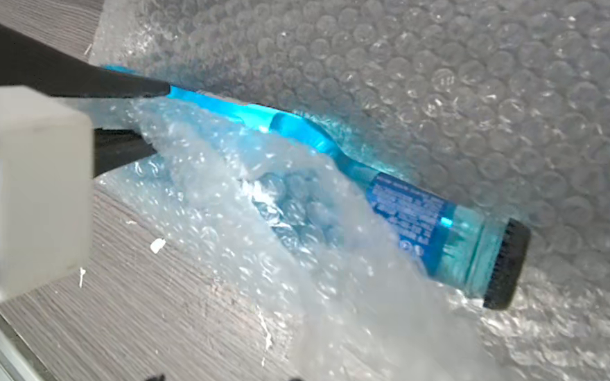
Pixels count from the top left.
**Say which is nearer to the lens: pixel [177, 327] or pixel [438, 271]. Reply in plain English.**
Pixel [438, 271] is closer.

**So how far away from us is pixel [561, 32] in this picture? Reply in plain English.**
180 millimeters from the camera.

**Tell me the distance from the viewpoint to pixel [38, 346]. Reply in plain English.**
The camera is 329 millimeters from pixel [38, 346].

